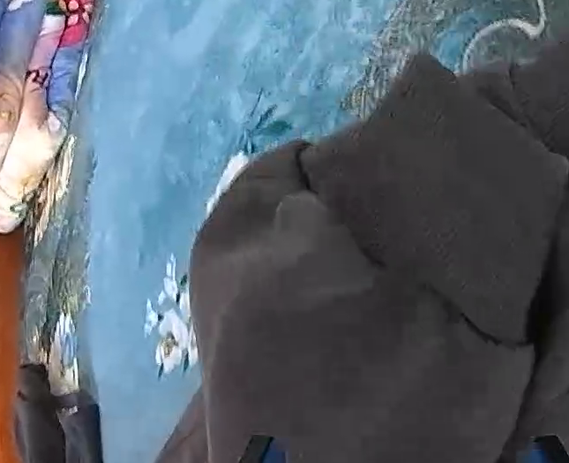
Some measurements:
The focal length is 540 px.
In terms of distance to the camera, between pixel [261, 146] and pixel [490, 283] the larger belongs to pixel [261, 146].
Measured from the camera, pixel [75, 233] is seven hundred seventy-seven millimetres away.
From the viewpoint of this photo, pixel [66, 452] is six hundred seven millimetres away.
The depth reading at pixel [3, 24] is nine hundred twenty-one millimetres.
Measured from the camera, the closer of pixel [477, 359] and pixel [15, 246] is pixel [477, 359].
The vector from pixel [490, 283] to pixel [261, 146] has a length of two hundred twenty-eight millimetres.
